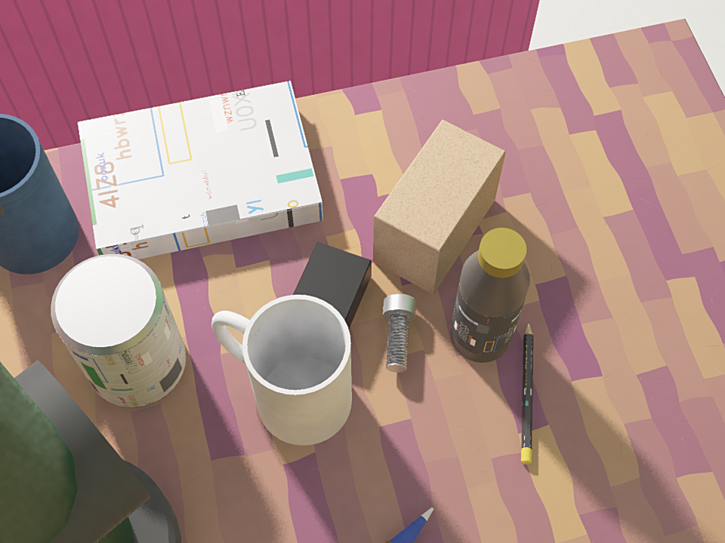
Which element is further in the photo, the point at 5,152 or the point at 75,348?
the point at 5,152

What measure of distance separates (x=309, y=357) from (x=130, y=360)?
146 mm

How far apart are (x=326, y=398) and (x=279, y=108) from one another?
0.921 ft

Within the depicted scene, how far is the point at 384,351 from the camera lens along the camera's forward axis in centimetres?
78.7

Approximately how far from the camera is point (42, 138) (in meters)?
1.325

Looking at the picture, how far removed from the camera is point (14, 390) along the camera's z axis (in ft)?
1.218

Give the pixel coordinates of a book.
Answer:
(198, 172)

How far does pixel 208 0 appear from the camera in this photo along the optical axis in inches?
46.54

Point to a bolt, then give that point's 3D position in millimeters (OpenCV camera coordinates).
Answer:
[398,329], at (27, 43, 774)

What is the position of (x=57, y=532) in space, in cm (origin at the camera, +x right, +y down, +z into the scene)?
(-15.5, 13.2, 52.7)

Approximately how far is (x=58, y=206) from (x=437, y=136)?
29.0 centimetres

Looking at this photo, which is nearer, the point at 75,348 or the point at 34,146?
the point at 75,348

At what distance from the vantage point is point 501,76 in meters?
0.904

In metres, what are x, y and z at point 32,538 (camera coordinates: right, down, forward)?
(-0.154, 0.125, 0.485)

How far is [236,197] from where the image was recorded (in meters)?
0.816

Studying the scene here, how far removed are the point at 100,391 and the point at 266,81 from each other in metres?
0.682

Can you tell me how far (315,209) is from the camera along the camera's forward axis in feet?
2.690

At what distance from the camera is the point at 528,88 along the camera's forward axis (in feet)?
2.947

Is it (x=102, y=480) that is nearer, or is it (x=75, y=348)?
(x=102, y=480)
